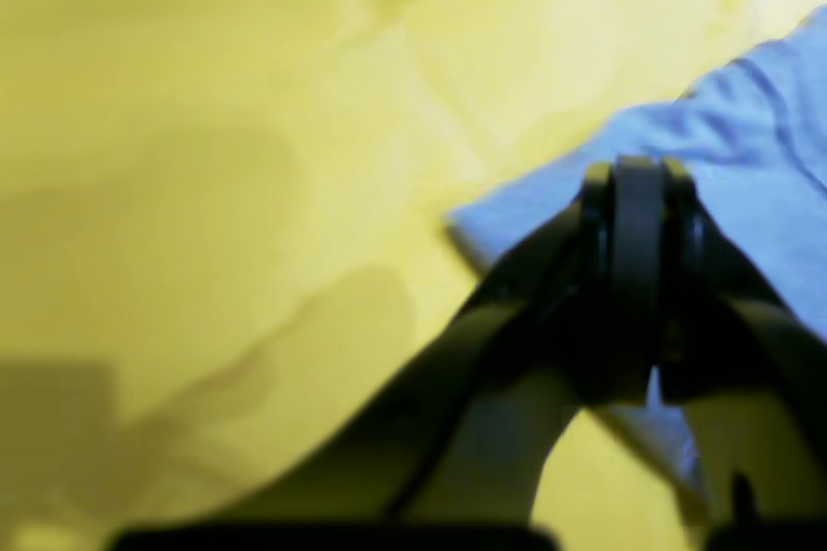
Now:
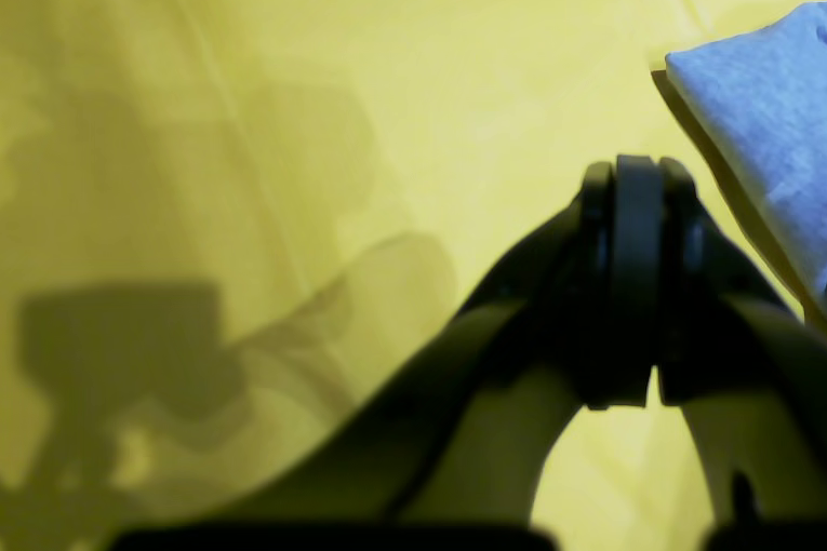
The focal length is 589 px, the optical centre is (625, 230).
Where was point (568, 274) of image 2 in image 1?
on the gripper
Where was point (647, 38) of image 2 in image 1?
[422, 188]
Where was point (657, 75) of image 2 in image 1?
[443, 232]
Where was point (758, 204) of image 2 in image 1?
hidden
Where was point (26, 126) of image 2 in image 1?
out of view
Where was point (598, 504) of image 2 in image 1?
out of view
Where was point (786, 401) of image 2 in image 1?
on the gripper
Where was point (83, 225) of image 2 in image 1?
out of view
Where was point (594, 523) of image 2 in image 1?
out of view
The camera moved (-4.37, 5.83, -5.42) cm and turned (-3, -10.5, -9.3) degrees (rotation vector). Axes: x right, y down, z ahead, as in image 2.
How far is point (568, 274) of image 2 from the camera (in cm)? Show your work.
In image 1: it moves with the camera, so can't triangulate
Estimated depth ≈ 9.3 cm
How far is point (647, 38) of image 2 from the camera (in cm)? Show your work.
In image 1: (422, 188)
Lens distortion: small
With the camera's turn undone = (422, 188) rotated by (3, 10.5, 9.3) degrees = (547, 137)
Shift in x = 547 − 647 = -100 px
Pixels from centre = 547 − 625 = -78 px
Depth = (focal length × move right − pixels from centre × move ahead) / shift = (589 × (-4.37) − (-78) × (-5.42)) / (-100) = (-2573.93 − 422.76) / (-100) = -2996.69 / (-100) = 30.0 cm
